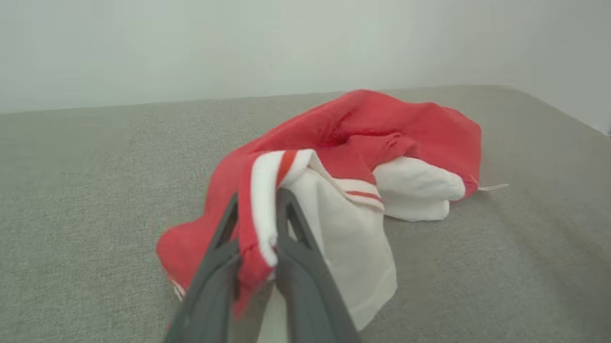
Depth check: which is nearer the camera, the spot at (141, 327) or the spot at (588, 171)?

the spot at (141, 327)

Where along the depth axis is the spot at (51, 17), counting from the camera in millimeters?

about 434 mm

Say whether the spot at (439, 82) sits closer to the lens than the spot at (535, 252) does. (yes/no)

no

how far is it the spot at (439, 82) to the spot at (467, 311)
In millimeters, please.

about 669 mm

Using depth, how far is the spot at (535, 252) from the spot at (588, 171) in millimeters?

about 205 mm

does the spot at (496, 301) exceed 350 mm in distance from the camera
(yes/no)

no

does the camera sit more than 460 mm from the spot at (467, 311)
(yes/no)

no

